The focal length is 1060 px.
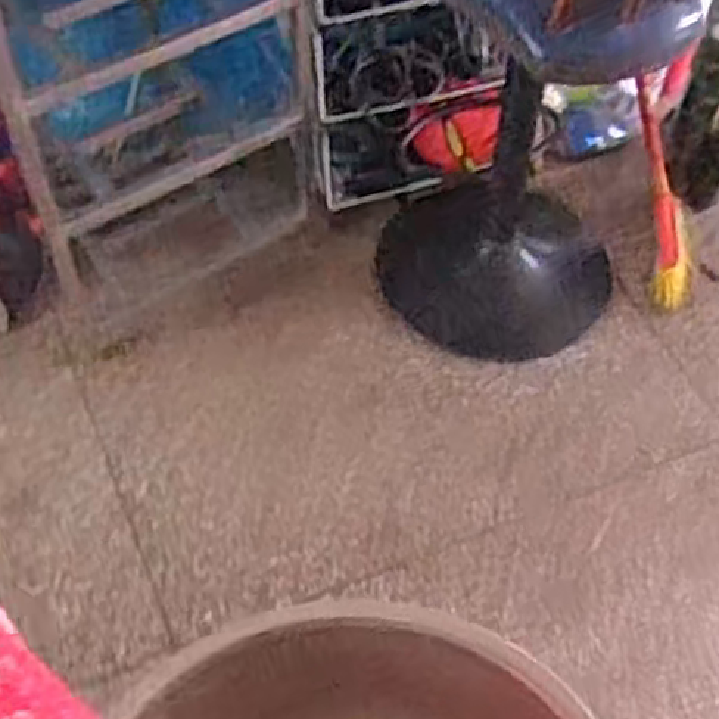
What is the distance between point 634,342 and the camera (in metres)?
1.709

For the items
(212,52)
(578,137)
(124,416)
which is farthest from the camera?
(578,137)

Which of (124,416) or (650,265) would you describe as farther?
(650,265)

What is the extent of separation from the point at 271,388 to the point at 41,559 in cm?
42.4

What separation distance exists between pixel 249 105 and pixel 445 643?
1.431 meters

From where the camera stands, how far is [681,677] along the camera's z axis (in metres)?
1.342

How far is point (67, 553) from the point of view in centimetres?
145.5

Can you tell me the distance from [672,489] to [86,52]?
1.098m

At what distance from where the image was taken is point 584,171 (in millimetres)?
2006

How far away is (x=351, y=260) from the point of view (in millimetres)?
1773

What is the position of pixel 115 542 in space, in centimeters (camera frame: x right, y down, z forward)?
(-33.6, 25.4, 146.9)

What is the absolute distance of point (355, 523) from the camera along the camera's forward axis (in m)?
1.487

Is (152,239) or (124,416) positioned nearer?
(124,416)

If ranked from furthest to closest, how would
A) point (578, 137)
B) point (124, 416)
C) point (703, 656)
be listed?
point (578, 137), point (124, 416), point (703, 656)

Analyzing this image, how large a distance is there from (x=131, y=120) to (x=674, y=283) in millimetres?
916

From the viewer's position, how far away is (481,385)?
5.399 ft

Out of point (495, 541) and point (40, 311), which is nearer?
point (495, 541)

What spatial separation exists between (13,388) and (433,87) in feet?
2.635

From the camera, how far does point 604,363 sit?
5.510ft

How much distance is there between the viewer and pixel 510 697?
0.484 meters

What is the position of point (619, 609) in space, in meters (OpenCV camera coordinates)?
(0.356, 0.341, 1.405)

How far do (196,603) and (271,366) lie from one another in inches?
16.58

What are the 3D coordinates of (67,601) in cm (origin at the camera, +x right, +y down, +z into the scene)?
(-38.7, 32.2, 140.6)
